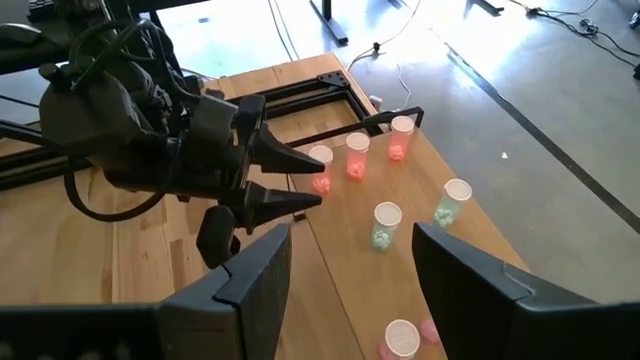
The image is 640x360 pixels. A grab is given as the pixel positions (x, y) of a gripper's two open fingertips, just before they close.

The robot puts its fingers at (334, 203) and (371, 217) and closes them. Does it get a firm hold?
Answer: No

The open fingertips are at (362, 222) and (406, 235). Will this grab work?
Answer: Yes

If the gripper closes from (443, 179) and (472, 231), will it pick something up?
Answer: Yes

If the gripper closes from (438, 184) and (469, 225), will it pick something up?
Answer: Yes

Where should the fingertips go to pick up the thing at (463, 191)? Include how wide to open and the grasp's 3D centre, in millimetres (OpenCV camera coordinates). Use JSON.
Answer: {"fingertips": [[429, 194], [471, 216]], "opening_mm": 48, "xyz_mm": [134, 27, 351]}

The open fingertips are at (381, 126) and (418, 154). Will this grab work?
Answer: Yes

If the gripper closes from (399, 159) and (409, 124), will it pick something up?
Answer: Yes

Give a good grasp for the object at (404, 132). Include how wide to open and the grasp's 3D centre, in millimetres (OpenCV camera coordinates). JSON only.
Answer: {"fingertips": [[380, 136], [417, 143]], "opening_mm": 47, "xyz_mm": [92, -51, 411]}

